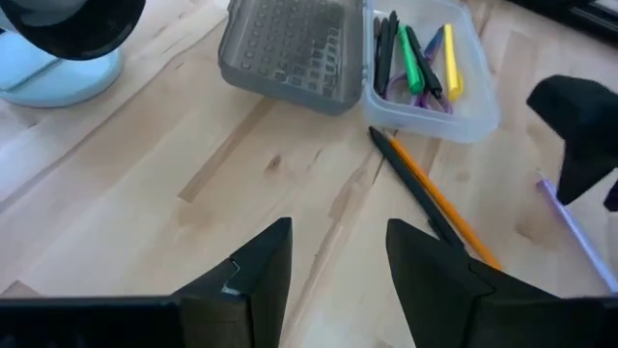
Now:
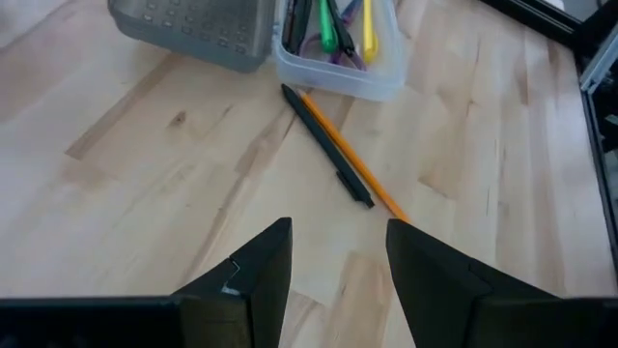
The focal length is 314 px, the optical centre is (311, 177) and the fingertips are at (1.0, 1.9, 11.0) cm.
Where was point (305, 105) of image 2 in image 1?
[393, 148]
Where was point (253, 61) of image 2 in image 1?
[343, 105]
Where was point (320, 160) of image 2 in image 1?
[410, 207]
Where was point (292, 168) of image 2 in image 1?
[383, 214]
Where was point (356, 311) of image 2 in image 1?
out of view
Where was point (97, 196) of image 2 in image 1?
[206, 237]
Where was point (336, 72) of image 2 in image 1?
[424, 116]
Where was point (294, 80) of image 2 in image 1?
[381, 123]
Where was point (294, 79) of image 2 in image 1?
[381, 122]
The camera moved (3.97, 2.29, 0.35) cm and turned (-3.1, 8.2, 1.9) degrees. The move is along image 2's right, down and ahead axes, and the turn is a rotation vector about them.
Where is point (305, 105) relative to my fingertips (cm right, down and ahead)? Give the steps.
Same point in image 1: (393, 148)
Lens distortion: small
Corrected for the turn = (393, 148) rotated by (3.1, -8.2, -1.9) degrees = (346, 130)
Shift in x = 346 - 305 = 41 px
Pixels from centre = 346 - 311 = 35 px
Depth = (focal length * move right - pixels from centre * move ahead) / shift = (314 * 3.97 - 35 * 0.35) / 41 = (1246.58 - 12.25) / 41 = 1234.33 / 41 = 30.1 cm
Right of the camera = (x - centre x) * depth / focal length = (305 - 311) * 30.1 / 314 = -0.6 cm
Down from the camera = (y - centre y) * depth / focal length = (105 - 177) * 30.1 / 314 = -6.9 cm
Offset = (right, down, depth) - fingertips = (-0.6, -6.9, 30.1) - (1.0, 1.9, 11.0) = (-1.6, -8.8, 19.1) cm
Is that point where the fingertips would close? no
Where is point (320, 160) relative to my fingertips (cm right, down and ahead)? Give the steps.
Same point in image 1: (410, 207)
Lens distortion: small
Corrected for the turn = (410, 207) rotated by (3.1, -8.2, -1.9) degrees = (363, 187)
Shift in x = 363 - 320 = 43 px
Pixels from centre = 363 - 311 = 52 px
Depth = (focal length * move right - pixels from centre * move ahead) / shift = (314 * 3.97 - 52 * 0.35) / 43 = (1246.58 - 18.2) / 43 = 1228.38 / 43 = 28.6 cm
Right of the camera = (x - centre x) * depth / focal length = (320 - 311) * 28.6 / 314 = 0.8 cm
Down from the camera = (y - centre y) * depth / focal length = (160 - 177) * 28.6 / 314 = -1.5 cm
Offset = (right, down, depth) - fingertips = (0.8, -1.5, 28.6) - (1.0, 1.9, 11.0) = (-0.2, -3.4, 17.6) cm
Is that point where the fingertips would close? no
